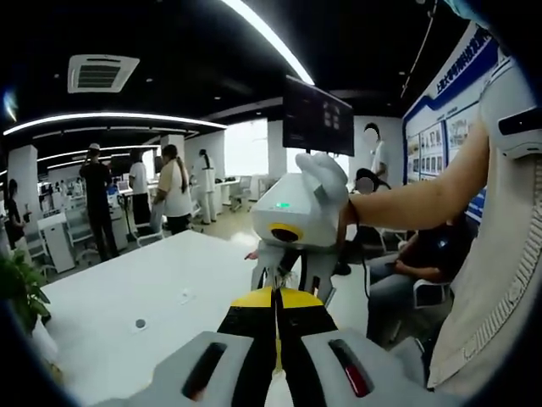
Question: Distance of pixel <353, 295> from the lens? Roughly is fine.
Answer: In camera coordinates, pixel <353, 295> has a depth of 53 centimeters.

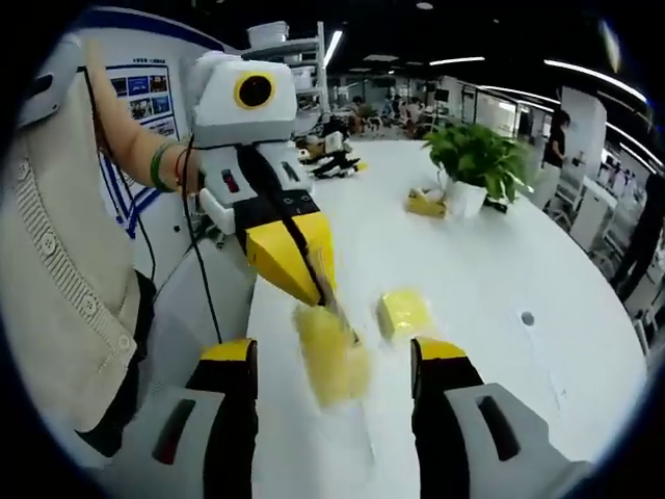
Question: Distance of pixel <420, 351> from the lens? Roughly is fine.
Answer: In camera coordinates, pixel <420, 351> has a depth of 9 centimeters.

